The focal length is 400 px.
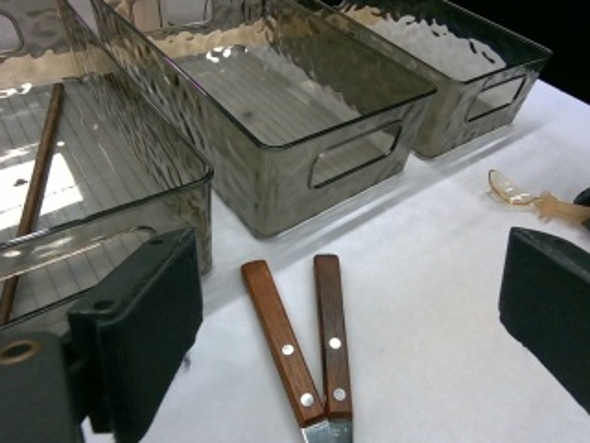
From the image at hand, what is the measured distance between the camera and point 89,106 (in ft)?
1.139

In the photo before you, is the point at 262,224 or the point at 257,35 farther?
the point at 257,35

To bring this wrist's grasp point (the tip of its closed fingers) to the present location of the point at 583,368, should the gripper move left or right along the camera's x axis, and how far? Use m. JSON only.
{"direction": "right", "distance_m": 0.036}

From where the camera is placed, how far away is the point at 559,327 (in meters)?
0.075

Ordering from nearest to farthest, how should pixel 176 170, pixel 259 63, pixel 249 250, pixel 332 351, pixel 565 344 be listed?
pixel 565 344 < pixel 332 351 < pixel 176 170 < pixel 249 250 < pixel 259 63

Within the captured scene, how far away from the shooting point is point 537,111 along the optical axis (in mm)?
441

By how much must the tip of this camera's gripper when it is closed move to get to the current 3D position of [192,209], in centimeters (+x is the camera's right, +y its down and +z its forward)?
(-6.7, -1.2, 8.7)

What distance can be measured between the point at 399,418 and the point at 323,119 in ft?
0.871

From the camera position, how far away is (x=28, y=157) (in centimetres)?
29.5

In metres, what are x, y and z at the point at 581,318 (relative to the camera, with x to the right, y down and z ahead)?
(0.052, 0.018, 0.069)

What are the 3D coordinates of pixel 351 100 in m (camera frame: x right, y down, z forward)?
(0.051, -0.109, 0.358)

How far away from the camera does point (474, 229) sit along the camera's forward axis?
29.7 cm

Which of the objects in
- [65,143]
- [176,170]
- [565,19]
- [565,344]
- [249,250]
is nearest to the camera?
[565,344]

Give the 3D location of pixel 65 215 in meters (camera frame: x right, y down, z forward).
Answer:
(-0.146, -0.004, 0.262)

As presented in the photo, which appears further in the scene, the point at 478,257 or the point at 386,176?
the point at 386,176

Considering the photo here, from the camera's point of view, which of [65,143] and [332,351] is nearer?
[332,351]

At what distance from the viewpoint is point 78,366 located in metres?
0.064

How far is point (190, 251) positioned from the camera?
0.093 meters

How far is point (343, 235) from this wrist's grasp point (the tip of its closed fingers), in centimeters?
16.9

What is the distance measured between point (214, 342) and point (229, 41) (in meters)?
0.355

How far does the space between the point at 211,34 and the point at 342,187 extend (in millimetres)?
262

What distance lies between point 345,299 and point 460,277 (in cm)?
8.4

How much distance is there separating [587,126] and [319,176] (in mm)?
344

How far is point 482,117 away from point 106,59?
310mm

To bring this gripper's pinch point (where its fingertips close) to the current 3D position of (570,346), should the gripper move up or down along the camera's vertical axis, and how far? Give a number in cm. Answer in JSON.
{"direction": "down", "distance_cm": 1.7}

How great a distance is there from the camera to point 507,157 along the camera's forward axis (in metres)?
0.371

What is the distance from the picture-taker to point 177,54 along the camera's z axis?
424 mm
